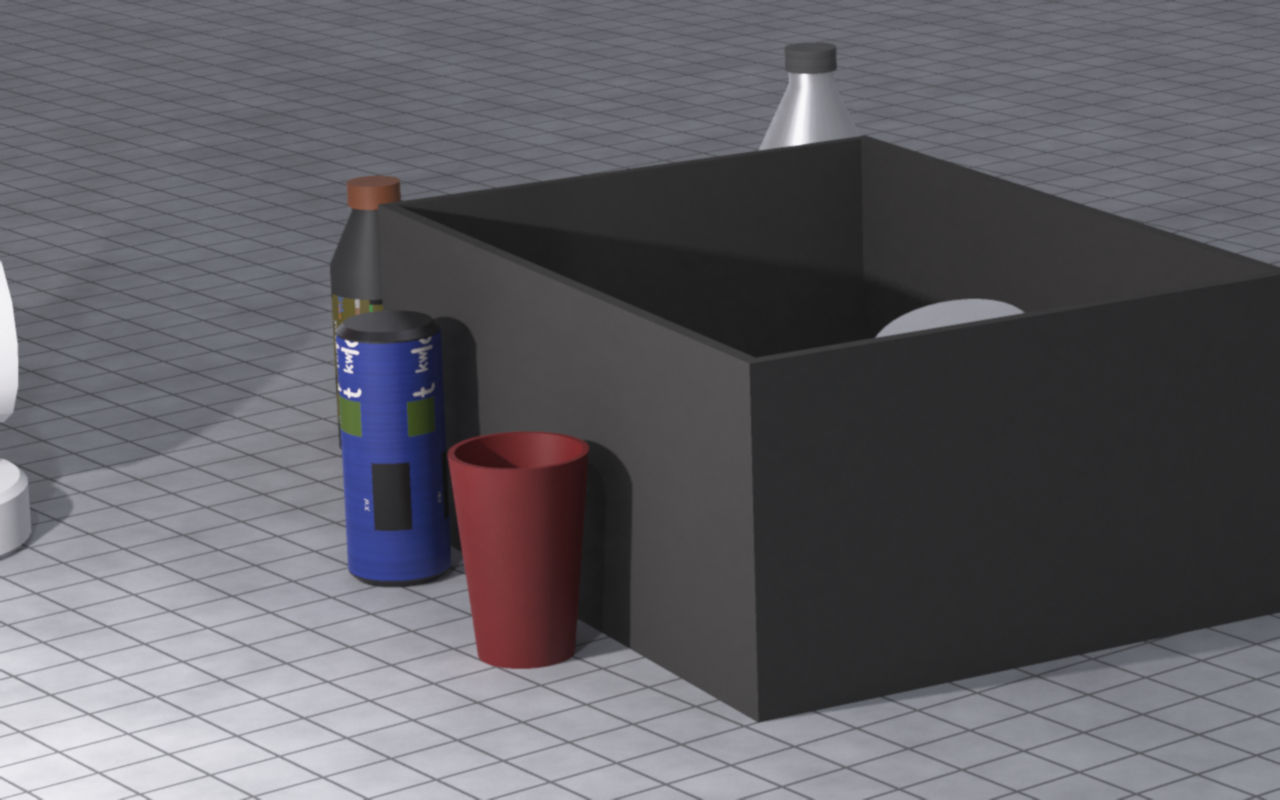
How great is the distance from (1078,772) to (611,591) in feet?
0.95

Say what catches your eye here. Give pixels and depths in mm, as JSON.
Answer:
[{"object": "cup", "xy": [522, 542], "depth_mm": 1984}]

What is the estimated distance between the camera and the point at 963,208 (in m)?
2.26

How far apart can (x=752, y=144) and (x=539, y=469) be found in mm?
1227

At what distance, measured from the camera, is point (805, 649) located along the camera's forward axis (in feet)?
6.32

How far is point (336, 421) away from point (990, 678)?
23.50 inches

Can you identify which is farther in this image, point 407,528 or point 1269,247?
point 1269,247

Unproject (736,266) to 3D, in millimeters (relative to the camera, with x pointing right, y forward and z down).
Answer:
(53, 2326, -74)

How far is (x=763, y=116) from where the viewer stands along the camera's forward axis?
10.738 feet

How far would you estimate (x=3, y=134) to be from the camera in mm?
3299

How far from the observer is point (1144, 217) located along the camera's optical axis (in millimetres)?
2894

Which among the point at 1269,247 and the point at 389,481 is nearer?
the point at 389,481

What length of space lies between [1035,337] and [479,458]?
10.95 inches

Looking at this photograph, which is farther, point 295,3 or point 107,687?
point 295,3

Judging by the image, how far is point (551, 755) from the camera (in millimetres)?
1890

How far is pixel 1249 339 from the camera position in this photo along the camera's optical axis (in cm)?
200.8

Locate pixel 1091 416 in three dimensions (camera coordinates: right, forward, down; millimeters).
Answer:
(212, 1974, 8)

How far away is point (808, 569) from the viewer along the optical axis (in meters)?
1.92
